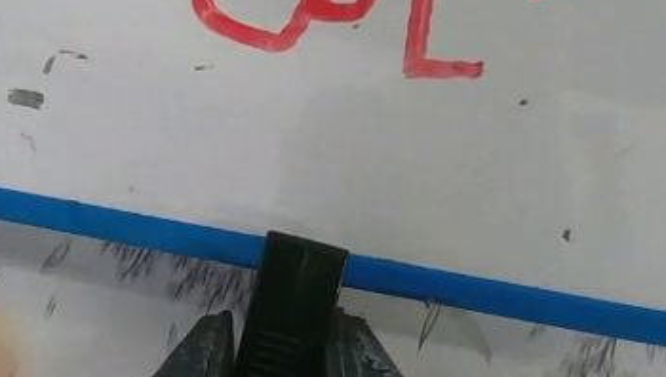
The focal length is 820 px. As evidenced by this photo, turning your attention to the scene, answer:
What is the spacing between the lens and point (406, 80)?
0.13m

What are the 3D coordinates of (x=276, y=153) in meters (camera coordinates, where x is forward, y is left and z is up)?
(0.133, 0.009, 0.006)

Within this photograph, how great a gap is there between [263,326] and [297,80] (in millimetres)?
39

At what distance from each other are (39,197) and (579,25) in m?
0.09

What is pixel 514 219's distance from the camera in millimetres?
131

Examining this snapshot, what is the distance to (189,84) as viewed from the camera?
5.22 inches

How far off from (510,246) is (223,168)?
0.05 meters

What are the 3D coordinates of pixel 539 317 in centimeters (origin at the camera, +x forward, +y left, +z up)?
(13.3, -3.3, -2.1)

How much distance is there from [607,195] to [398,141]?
33 mm

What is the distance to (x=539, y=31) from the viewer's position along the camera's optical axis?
125mm

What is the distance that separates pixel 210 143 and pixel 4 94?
0.119 ft

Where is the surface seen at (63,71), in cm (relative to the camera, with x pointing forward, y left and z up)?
(13.5, 4.5, 1.9)

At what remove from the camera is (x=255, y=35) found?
13.0cm

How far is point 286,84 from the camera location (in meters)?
0.13

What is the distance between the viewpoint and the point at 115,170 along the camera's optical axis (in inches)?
5.37

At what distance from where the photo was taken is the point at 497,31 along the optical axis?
12.6cm

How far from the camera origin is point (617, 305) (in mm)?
131
